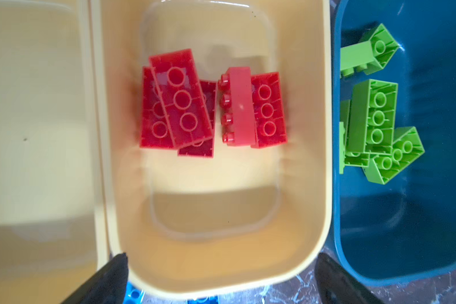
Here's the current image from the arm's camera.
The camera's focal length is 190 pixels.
If an outpainting tool extended the scene outward past the green legos at (375,118), away from the red legos at (179,100), which border would grow, left or right?
right
If the aim is to nudge the green legos at (375,118) so it ends up further from the red legos at (179,100), should the gripper contact the green legos at (375,118) on its right or left side from the camera's perspective?
left
